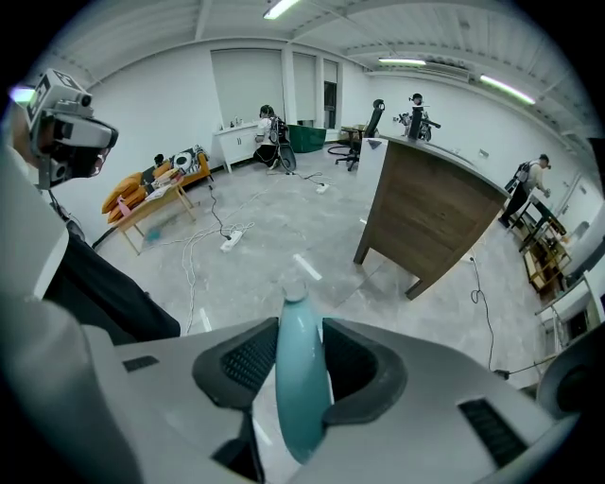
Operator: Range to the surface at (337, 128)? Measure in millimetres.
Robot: Around 3530 millimetres.
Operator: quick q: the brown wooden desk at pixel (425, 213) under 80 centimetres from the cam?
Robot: Yes.
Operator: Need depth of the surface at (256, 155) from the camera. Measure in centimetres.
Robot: Around 224.9 centimetres.
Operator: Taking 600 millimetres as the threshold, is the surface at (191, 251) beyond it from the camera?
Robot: Yes.
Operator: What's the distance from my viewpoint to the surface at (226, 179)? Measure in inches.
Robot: Maybe 84.5 inches.
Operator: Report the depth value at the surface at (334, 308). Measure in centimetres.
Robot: Depth: 74.3 centimetres.
